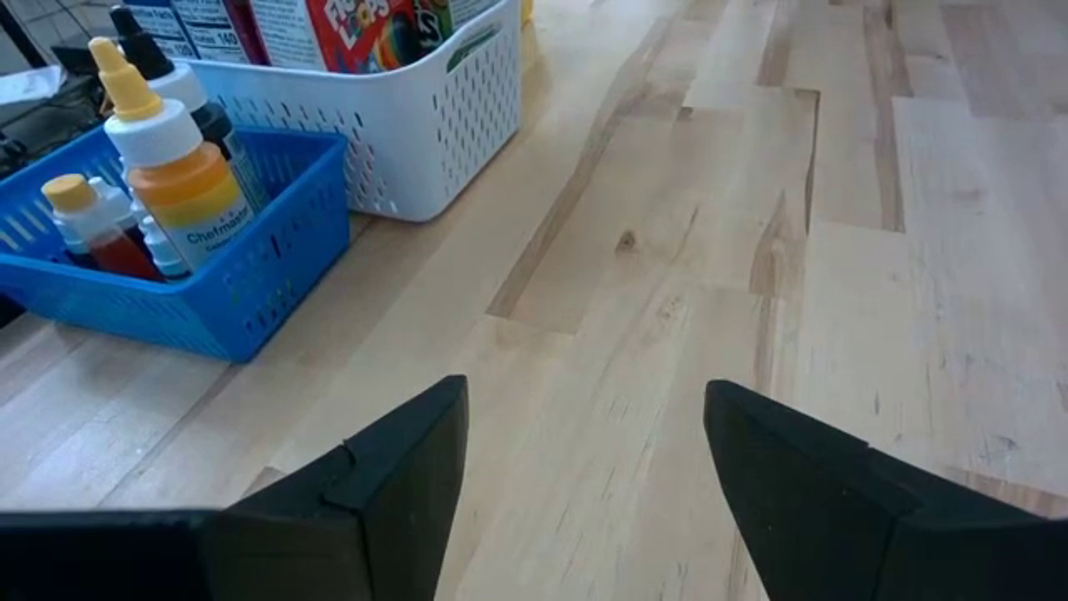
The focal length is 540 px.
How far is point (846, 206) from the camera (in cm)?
27.8
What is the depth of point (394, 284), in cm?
26.4
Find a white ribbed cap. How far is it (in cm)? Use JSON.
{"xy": [154, 141], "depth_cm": 19.2}
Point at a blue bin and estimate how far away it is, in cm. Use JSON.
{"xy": [212, 316], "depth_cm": 20.6}
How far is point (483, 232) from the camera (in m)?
0.287
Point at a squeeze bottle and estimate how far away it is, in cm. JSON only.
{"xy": [179, 177], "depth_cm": 20.1}
